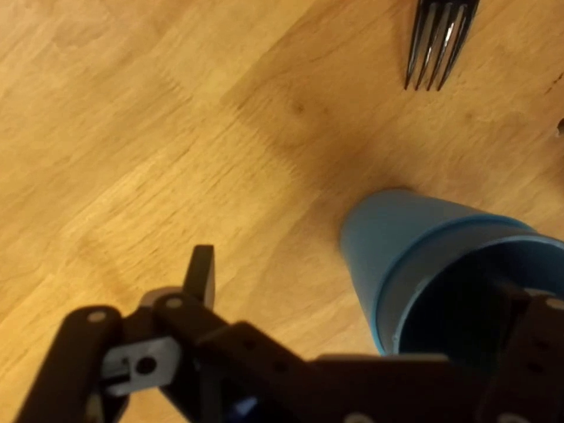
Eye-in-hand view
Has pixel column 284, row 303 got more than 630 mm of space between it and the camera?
no

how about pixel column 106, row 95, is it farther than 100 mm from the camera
yes

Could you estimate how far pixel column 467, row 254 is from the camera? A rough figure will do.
151 mm

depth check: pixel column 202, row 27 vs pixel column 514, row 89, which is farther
pixel column 514, row 89

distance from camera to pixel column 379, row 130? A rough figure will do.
240 mm

